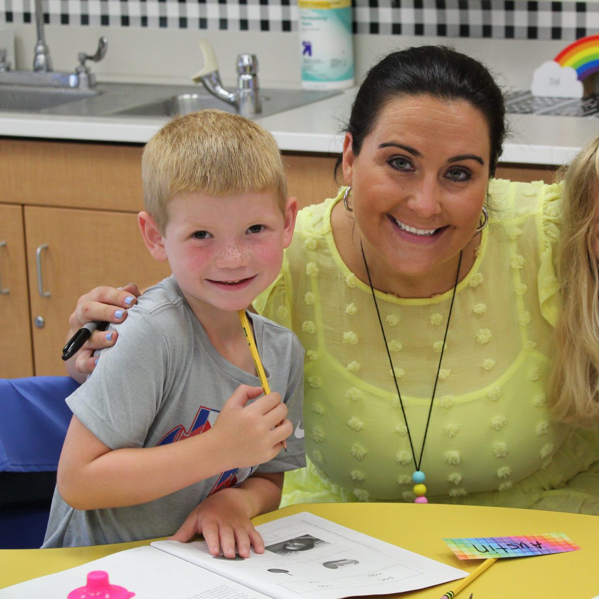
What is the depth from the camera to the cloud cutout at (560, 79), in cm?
256.8
